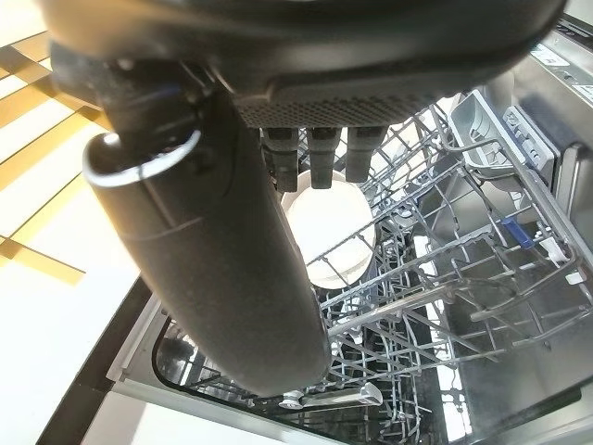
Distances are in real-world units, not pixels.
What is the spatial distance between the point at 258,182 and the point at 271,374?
0.193ft

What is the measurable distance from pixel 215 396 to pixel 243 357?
0.282 meters

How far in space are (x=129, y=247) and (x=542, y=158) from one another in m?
0.352

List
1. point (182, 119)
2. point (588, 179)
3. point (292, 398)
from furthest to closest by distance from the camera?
point (292, 398) → point (588, 179) → point (182, 119)

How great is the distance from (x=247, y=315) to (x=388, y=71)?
0.195ft

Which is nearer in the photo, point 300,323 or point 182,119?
point 182,119

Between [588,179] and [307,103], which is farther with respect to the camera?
[588,179]

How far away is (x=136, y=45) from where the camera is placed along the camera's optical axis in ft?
0.136

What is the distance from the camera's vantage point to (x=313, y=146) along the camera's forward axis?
0.135m

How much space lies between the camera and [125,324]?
0.264 m

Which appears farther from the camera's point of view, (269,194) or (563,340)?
(563,340)

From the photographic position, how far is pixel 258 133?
0.113 meters

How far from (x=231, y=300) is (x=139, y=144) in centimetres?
3.7

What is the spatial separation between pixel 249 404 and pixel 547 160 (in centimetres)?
40.2

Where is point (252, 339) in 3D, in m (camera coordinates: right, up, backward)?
(-0.011, -0.028, -0.073)

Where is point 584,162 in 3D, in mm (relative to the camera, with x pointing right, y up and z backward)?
(241, 58, -230)

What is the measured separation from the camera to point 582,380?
216mm

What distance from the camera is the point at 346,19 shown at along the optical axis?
4.0 cm

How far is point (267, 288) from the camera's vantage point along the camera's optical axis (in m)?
0.068

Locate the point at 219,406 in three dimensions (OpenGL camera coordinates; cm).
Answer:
(-8.3, -18.8, -30.1)

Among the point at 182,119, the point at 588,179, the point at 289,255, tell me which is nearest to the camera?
the point at 182,119

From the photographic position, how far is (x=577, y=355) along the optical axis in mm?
219

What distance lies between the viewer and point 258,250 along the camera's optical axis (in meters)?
0.063
